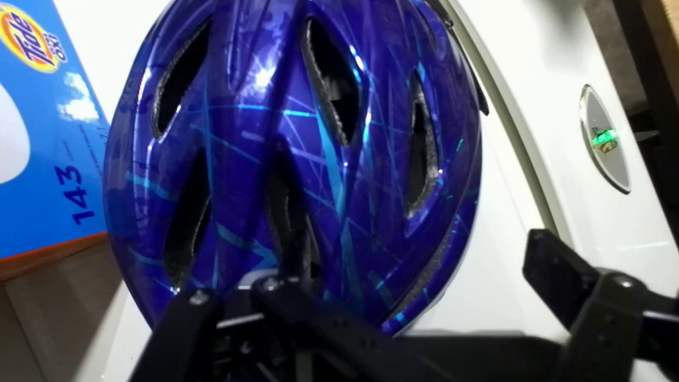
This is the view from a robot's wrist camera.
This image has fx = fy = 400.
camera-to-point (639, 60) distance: 45.5 cm.
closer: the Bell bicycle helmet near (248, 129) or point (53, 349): The Bell bicycle helmet near (248, 129).
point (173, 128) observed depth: 16.5 cm.
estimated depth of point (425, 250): 17.3 cm.
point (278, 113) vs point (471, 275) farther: Point (471, 275).
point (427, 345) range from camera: 9.0 cm.
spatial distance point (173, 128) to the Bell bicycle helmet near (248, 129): 3.8 cm.
